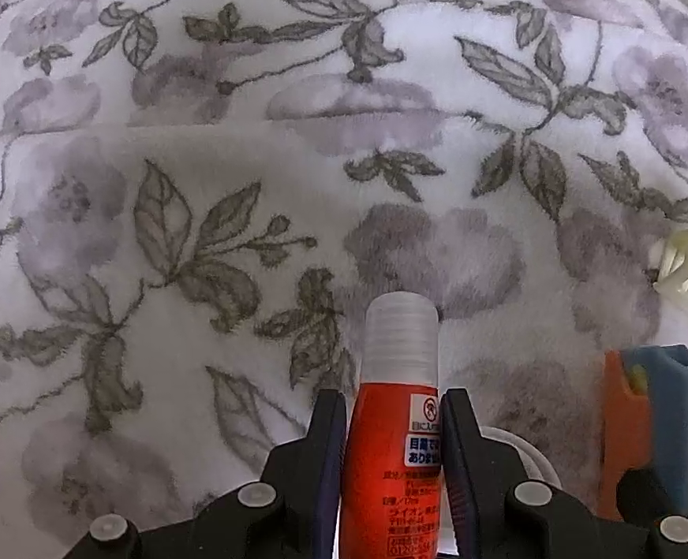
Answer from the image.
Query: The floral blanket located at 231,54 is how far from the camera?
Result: 21 cm.
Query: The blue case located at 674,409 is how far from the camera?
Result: 13 cm.
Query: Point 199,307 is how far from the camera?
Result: 18 cm.
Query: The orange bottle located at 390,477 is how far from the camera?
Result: 10 cm.
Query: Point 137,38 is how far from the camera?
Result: 22 cm.
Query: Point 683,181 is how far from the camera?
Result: 19 cm.
